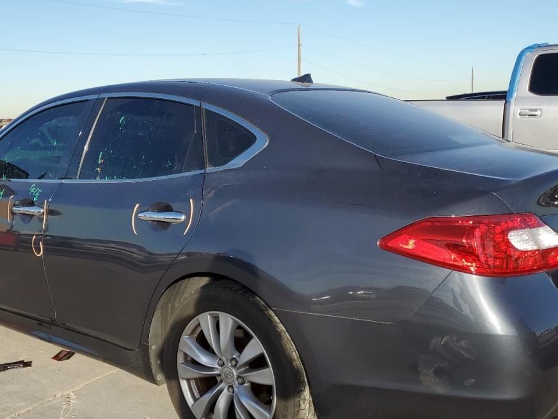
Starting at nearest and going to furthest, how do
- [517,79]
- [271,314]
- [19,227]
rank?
[271,314] < [19,227] < [517,79]

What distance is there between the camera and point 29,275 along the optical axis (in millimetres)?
3617

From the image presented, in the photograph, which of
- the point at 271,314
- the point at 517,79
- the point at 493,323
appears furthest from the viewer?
the point at 517,79

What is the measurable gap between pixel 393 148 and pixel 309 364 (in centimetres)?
91

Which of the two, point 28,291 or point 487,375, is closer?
point 487,375

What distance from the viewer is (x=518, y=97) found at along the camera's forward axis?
852 centimetres

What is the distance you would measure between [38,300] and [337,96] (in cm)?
191

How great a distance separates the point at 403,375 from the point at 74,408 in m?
1.89

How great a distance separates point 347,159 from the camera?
2622mm

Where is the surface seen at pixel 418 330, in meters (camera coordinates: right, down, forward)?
(0.47, 0.41, 2.28)

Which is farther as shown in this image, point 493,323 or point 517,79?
point 517,79

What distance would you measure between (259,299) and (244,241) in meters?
0.24

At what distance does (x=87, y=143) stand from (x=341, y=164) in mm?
1553

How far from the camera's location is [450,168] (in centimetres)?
252

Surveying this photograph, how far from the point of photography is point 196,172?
3.00 meters

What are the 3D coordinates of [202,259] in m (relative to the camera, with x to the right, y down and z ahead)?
(-0.31, 0.20, 2.79)

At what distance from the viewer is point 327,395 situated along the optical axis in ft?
8.23

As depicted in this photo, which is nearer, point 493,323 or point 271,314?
point 493,323

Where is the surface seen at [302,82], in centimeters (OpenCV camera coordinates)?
(13, -71, 386)

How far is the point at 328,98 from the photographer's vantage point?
333cm

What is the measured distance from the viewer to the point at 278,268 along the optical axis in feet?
8.36

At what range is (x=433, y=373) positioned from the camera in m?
2.29

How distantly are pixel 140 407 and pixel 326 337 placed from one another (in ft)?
4.62
